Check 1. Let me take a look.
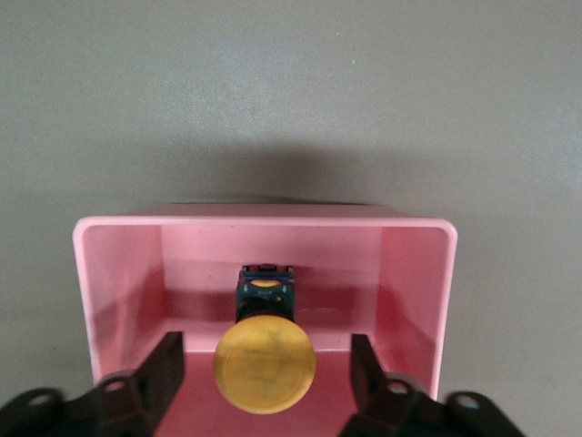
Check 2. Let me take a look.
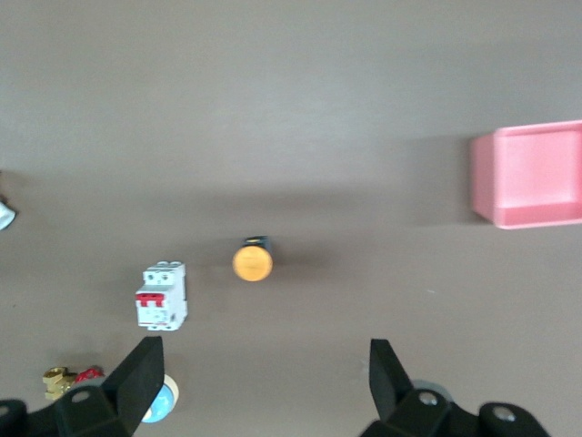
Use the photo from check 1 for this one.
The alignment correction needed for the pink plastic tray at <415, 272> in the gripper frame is 2.7 in right and 1.3 in up.
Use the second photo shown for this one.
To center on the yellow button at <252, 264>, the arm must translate left.
